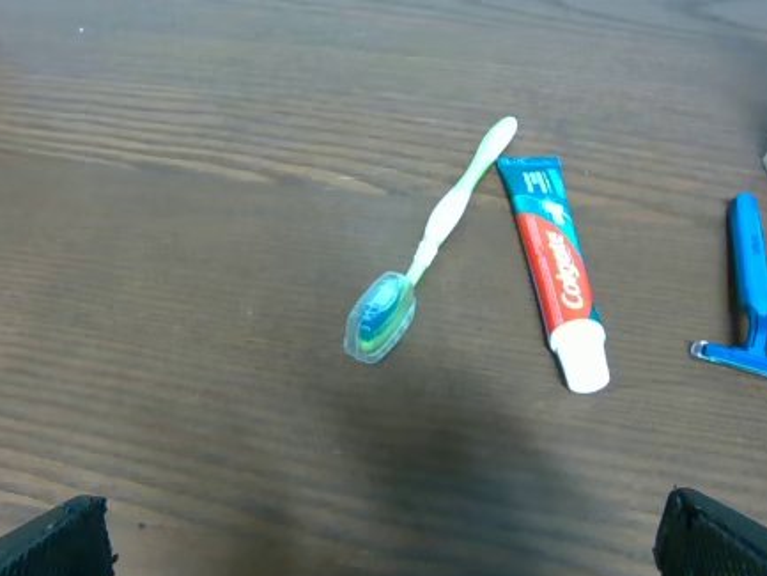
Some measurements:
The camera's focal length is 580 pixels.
1. width of the tube? I need it in inches. Return JSON.
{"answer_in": 0.9}
